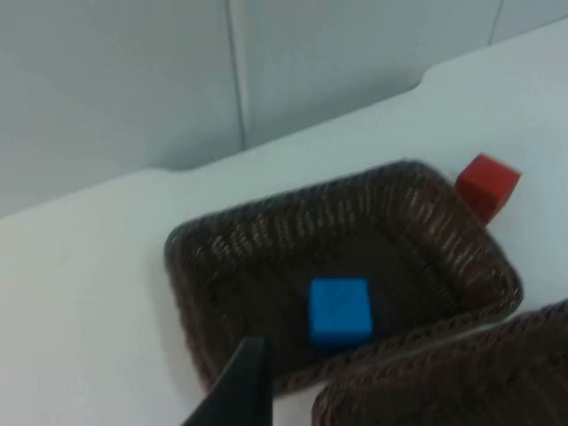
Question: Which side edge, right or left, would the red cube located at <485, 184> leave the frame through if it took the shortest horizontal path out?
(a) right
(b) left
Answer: (a) right

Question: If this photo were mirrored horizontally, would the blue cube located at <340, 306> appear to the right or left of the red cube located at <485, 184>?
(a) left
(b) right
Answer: (b) right

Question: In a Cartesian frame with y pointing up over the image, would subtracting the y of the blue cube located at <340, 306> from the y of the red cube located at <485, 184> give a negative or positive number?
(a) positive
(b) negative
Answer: (a) positive

